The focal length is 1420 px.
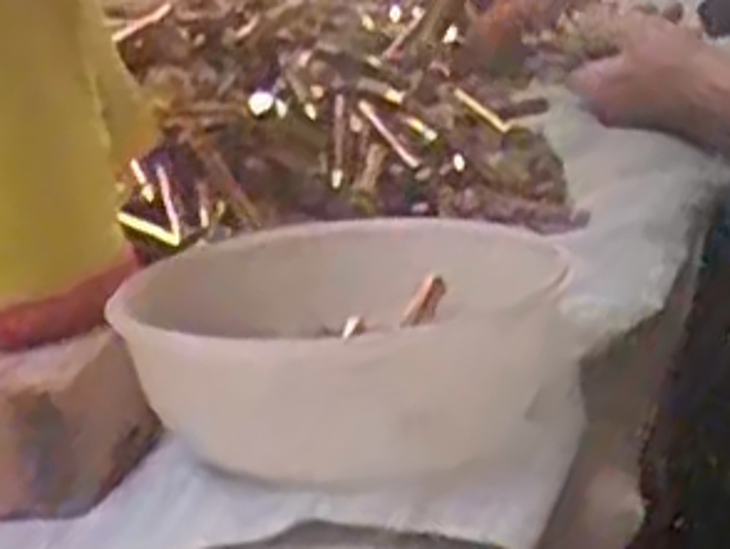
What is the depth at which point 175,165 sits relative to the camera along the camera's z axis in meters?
0.623

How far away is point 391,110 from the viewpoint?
72.9cm

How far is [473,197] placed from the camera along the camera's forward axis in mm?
709

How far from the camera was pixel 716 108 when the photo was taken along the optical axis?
2.562 feet

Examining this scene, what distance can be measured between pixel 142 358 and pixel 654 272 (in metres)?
0.293

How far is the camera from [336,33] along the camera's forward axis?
896 millimetres

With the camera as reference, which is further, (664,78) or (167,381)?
(664,78)

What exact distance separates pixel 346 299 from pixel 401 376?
11.5 centimetres

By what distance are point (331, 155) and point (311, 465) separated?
23.7 centimetres

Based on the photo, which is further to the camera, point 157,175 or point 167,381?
point 157,175

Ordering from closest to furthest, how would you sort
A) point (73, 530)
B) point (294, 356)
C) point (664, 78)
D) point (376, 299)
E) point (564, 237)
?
point (294, 356) → point (73, 530) → point (376, 299) → point (564, 237) → point (664, 78)

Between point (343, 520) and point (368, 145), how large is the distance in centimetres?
28.3

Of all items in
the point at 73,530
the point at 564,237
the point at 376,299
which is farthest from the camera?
the point at 564,237

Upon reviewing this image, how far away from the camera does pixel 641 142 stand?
80.1 cm

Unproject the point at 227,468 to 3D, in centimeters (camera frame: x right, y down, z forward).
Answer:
(-4.4, 6.3, 47.2)

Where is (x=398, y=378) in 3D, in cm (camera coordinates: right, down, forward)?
(1.1, 3.2, 43.9)

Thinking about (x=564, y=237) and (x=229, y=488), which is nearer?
(x=229, y=488)

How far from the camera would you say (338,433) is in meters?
0.449

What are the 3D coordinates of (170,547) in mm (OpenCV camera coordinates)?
(-60, 86, 461)

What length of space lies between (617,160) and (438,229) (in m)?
0.251

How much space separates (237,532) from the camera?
0.452m

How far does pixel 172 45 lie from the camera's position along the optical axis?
654mm

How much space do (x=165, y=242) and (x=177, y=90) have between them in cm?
8.4
